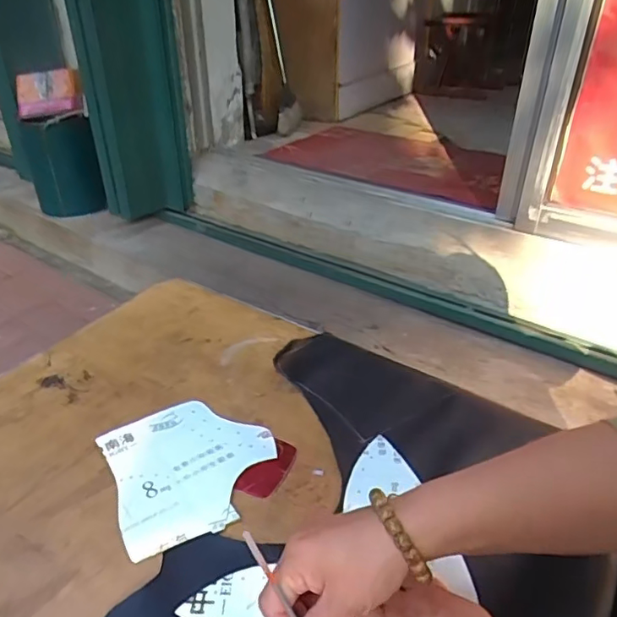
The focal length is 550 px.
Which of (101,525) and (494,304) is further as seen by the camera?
(494,304)

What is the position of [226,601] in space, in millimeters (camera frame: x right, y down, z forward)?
(-62, 220, 401)

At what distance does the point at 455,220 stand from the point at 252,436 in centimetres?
97.3

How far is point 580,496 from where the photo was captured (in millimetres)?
326

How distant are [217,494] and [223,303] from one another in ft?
1.032

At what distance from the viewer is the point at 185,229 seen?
6.078 ft

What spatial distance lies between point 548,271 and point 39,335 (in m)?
1.409

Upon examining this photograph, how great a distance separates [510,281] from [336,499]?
37.47 inches

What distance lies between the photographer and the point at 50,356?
64.9 cm

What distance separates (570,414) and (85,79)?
4.920 feet

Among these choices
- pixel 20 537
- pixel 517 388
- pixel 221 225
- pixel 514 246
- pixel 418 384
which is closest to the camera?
pixel 20 537

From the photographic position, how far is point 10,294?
1.815 m

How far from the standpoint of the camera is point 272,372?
61.9 cm

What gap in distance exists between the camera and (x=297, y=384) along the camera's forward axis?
601mm

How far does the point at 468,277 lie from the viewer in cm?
131.7

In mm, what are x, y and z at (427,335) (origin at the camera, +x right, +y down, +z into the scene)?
(275, 63, 1299)

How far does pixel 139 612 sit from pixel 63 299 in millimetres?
1583

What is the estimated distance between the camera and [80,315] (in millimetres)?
1668

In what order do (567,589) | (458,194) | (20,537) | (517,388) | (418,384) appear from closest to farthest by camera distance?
(567,589)
(20,537)
(418,384)
(517,388)
(458,194)

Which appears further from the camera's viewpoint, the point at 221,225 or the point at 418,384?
the point at 221,225

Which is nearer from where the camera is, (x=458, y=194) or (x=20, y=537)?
(x=20, y=537)

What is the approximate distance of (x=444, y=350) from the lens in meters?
1.246

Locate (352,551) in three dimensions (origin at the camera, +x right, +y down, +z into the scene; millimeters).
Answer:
(26, 143, 321)
